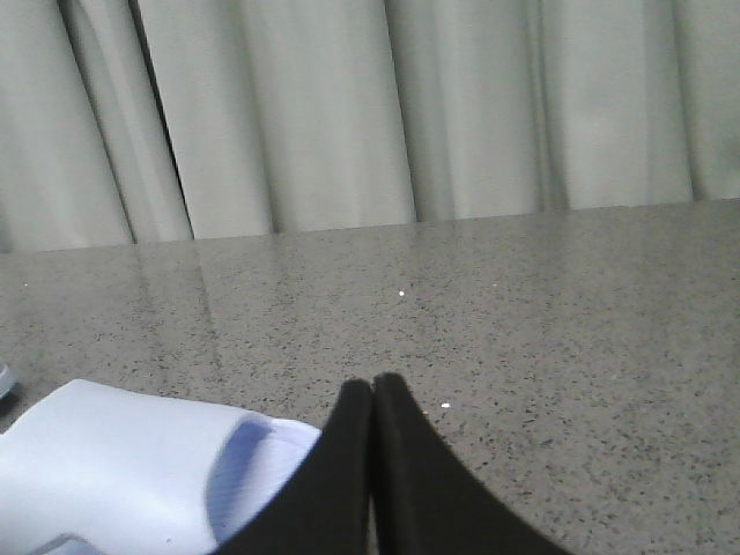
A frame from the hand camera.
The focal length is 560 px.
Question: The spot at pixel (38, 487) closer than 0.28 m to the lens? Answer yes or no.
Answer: yes

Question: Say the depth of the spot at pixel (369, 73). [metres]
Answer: 0.588 m

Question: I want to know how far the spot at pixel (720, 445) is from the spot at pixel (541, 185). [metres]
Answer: 0.418 m

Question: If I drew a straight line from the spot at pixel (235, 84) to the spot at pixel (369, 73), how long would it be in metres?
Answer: 0.147 m

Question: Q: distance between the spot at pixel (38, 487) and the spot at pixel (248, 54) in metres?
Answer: 0.526 m

